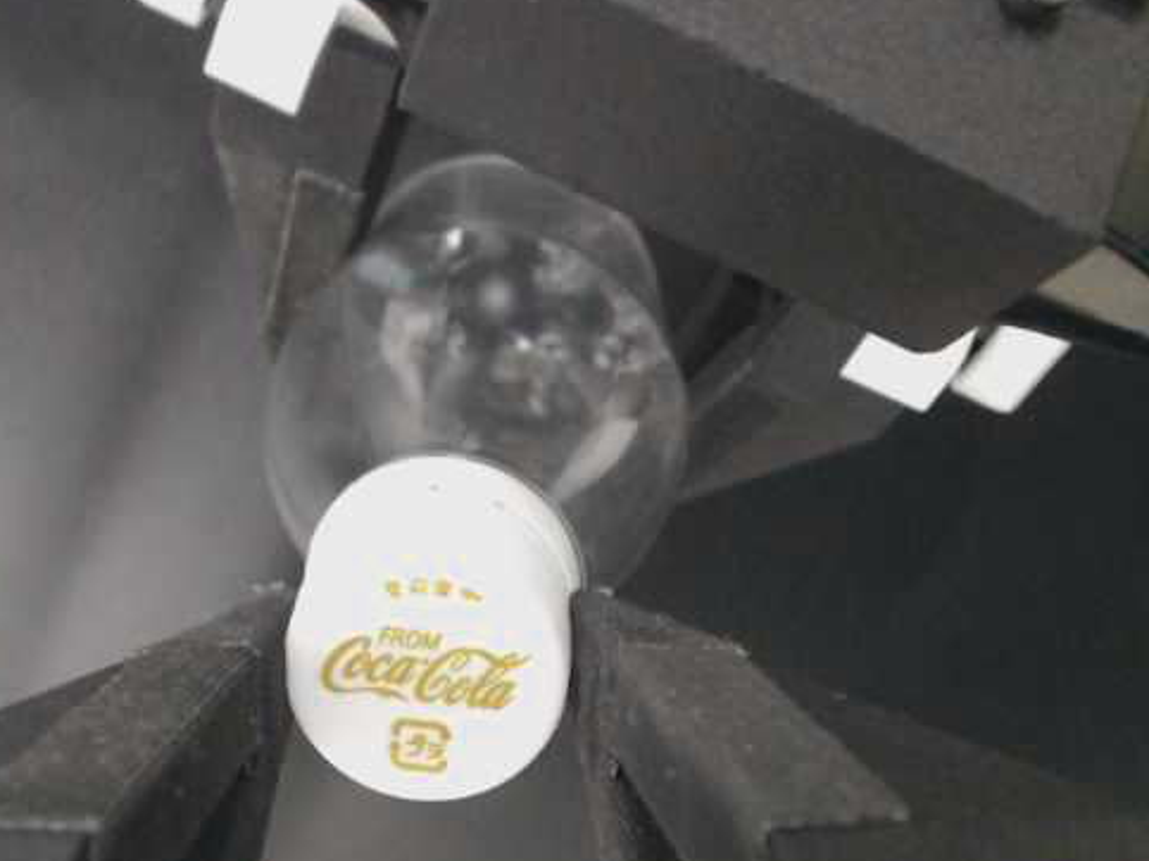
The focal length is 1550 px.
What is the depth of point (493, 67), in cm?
13.5
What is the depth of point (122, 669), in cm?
12.4
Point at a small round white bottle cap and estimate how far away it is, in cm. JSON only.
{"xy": [429, 662], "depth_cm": 15.6}
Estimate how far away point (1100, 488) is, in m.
0.34
